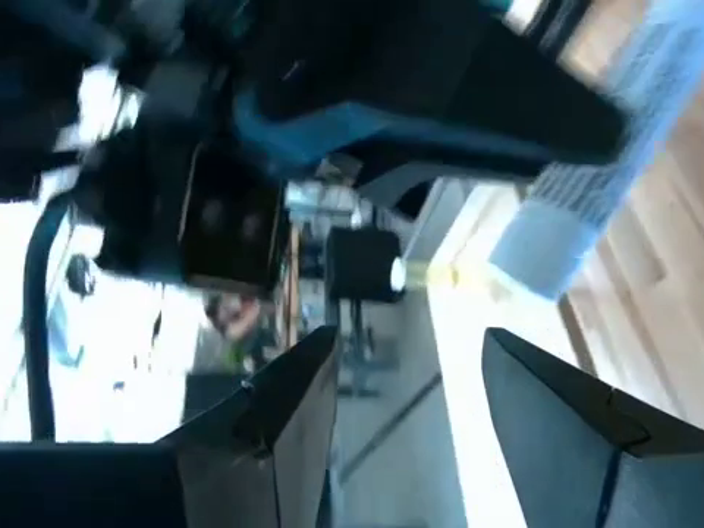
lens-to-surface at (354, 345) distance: 146.5 inches.
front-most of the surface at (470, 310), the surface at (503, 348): The surface at (503, 348).
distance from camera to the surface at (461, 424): 17.1 inches.
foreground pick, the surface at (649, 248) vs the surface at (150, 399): The surface at (649, 248).
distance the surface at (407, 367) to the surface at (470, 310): 116.1 inches.
